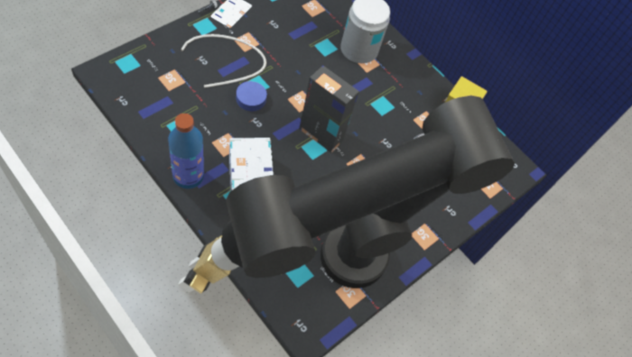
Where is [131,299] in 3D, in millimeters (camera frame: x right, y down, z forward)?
(-540, 355, 1828)

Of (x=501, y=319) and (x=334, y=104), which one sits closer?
(x=334, y=104)

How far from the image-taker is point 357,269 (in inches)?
44.01

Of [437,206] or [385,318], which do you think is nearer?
[437,206]

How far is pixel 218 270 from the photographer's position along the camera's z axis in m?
0.906

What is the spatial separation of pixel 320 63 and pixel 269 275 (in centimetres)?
67.5

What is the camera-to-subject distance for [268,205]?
78.6cm

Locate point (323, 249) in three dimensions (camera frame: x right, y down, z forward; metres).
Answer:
(0.014, 0.128, 1.130)

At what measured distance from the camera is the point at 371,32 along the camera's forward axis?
130.6 cm

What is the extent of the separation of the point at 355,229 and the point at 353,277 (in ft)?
0.532

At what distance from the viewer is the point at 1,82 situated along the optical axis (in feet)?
6.976

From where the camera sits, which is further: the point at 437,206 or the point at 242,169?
the point at 437,206

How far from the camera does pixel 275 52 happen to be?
1379 millimetres

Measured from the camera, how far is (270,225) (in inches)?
30.42

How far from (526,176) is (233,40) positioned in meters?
0.696

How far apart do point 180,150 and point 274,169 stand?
225 millimetres

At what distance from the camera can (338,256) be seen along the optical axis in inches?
44.27

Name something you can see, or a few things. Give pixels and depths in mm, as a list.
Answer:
- box (328, 108): 1171 mm
- card (231, 11): 1419 mm
- jar (365, 29): 1299 mm
- bottle (186, 152): 1075 mm
